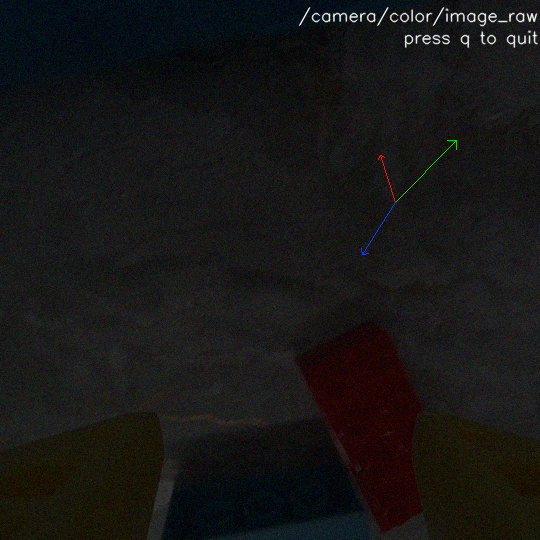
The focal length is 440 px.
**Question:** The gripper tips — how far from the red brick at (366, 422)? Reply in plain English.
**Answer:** The red brick at (366, 422) is located 5.9 cm from the end effector's fingertips.

